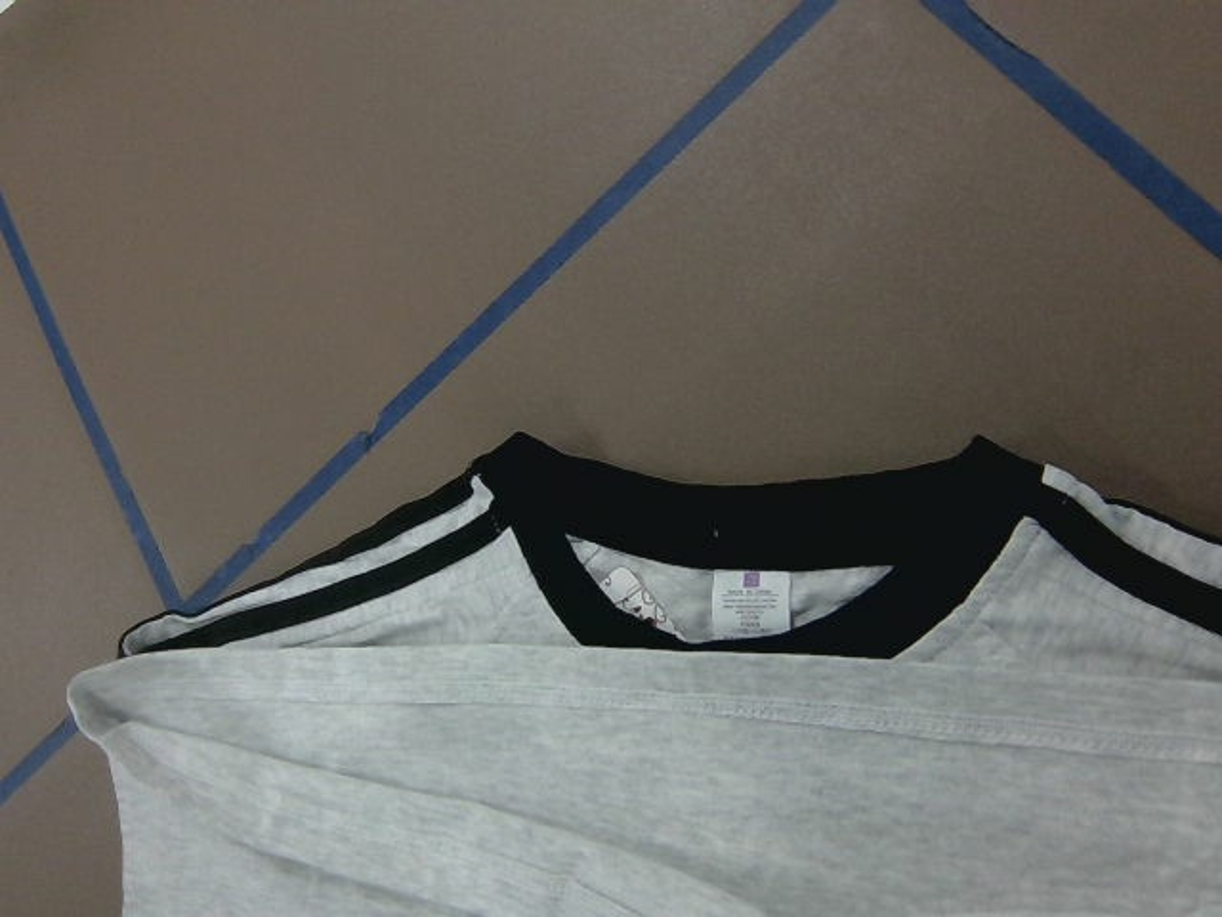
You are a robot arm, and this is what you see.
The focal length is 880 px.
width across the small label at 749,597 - 2.5 centimeters
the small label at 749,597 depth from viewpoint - 29.0 centimeters
